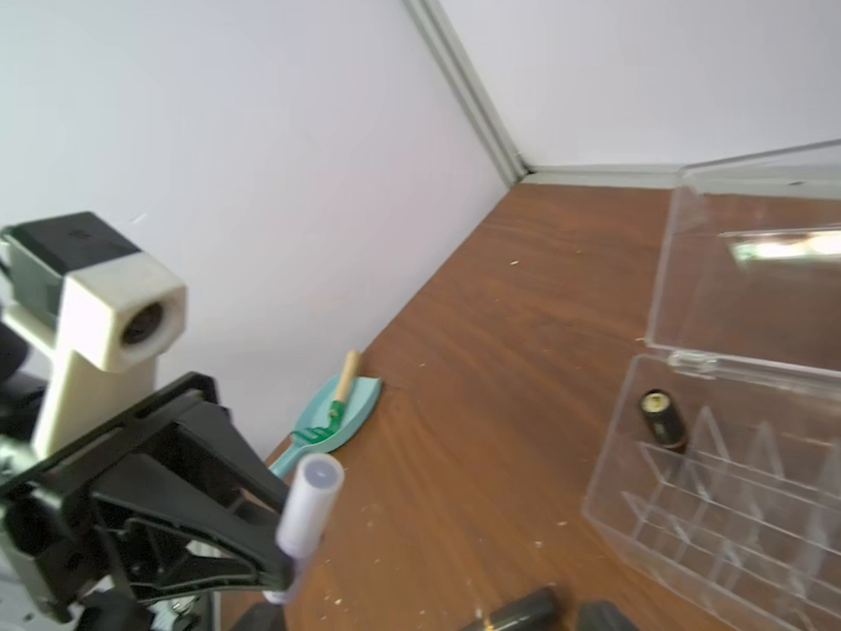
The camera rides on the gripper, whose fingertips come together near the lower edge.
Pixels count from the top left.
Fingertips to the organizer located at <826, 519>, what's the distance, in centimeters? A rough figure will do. 27
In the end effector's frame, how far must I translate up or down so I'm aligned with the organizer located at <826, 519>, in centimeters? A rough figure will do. down: 9
